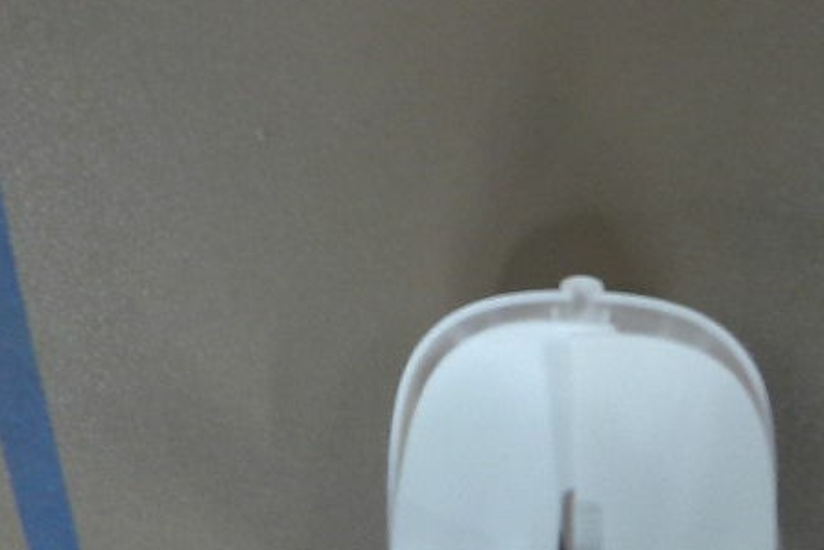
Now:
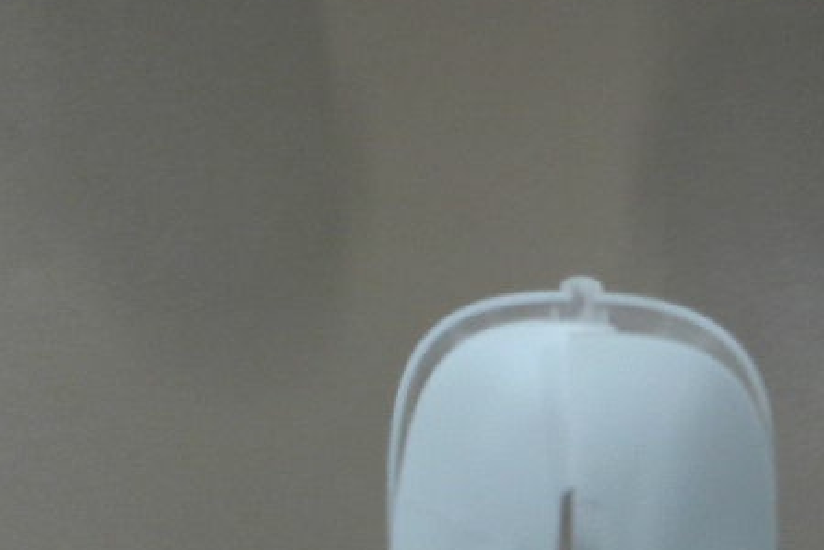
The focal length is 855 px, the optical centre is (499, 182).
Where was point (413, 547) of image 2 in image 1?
moved
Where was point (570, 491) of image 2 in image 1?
moved
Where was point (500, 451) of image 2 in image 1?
moved
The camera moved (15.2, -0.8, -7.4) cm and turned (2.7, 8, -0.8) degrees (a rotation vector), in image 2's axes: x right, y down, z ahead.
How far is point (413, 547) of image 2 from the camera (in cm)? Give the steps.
In image 1: it moved, so can't triangulate
Estimated depth ≈ 14.3 cm
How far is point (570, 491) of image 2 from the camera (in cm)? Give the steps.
In image 1: it moved, so can't triangulate
Estimated depth ≈ 14.4 cm
